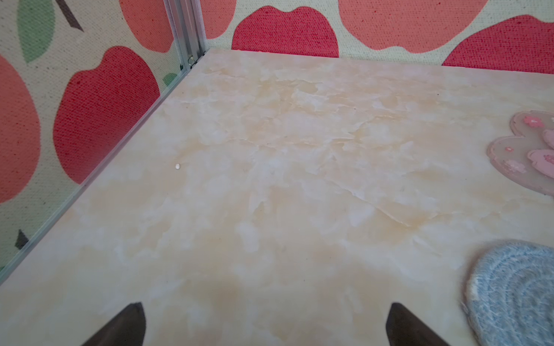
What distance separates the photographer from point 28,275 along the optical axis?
166 mm

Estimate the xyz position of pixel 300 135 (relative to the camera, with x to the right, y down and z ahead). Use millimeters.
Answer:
(24, -37, 262)

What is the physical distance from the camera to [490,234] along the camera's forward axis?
0.614 ft

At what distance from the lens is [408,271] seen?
169mm

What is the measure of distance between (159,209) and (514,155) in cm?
31.8

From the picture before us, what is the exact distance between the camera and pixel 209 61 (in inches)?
14.62

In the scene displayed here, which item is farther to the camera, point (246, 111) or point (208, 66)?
point (208, 66)

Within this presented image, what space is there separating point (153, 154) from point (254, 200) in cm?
11.7

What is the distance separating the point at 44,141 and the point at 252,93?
0.221m

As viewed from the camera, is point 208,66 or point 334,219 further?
point 208,66

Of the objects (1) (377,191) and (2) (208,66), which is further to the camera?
(2) (208,66)

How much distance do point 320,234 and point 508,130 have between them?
0.230m

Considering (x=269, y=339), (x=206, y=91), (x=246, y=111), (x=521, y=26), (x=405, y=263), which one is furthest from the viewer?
(x=521, y=26)

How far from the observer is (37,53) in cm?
21.7

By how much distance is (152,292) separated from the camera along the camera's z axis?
0.523 feet

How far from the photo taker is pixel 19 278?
0.164 m

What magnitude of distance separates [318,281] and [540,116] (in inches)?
11.72

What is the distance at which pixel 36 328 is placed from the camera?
0.145 meters

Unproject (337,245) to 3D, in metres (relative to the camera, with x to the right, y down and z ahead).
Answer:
(0.042, 0.048, 0.180)

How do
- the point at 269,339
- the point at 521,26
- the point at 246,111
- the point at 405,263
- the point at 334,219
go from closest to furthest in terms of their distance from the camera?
the point at 269,339 → the point at 405,263 → the point at 334,219 → the point at 246,111 → the point at 521,26

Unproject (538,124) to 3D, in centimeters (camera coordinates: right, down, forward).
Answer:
(26.3, -4.6, 26.5)

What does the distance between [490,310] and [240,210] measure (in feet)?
0.552

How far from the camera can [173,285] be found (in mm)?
162
